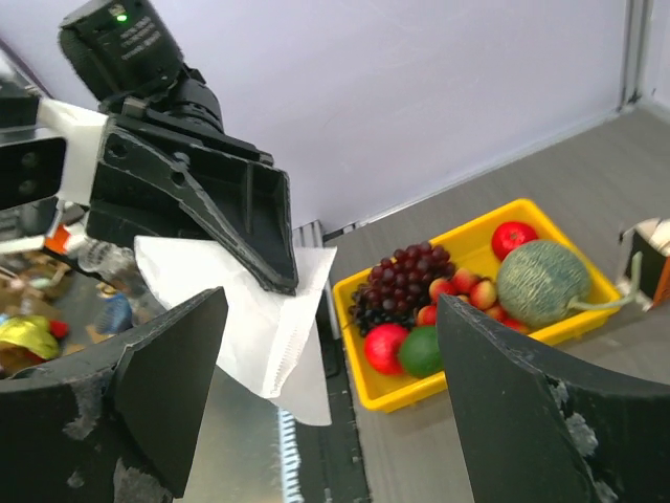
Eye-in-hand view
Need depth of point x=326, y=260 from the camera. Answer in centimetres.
23.9 centimetres, roughly.

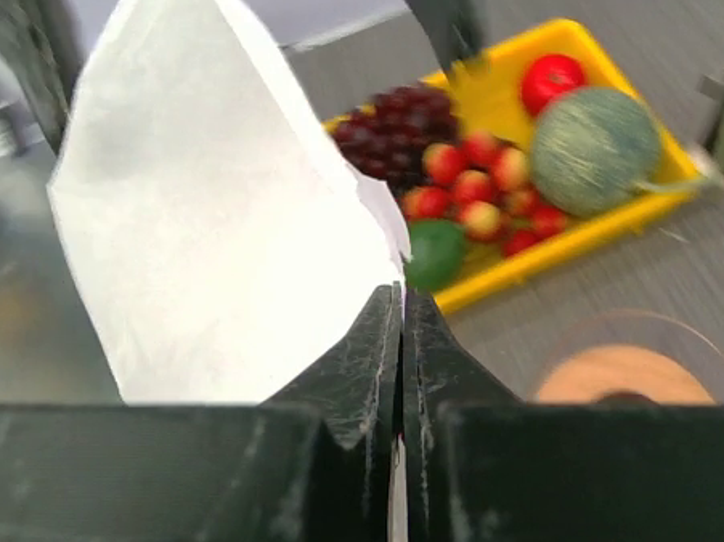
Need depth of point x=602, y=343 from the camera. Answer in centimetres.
56.0 centimetres, roughly.

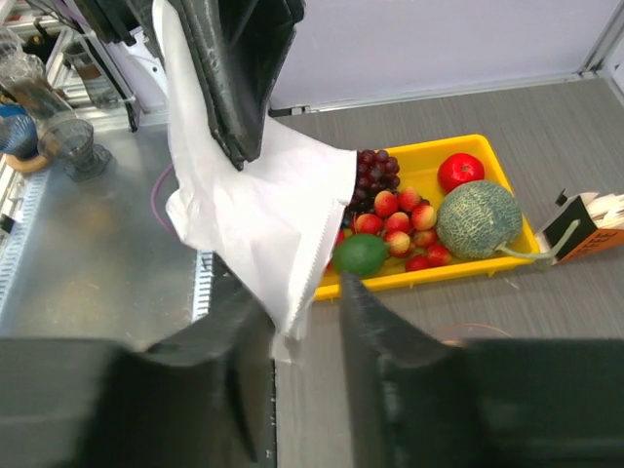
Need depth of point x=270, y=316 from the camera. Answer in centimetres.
12.0 centimetres, roughly.

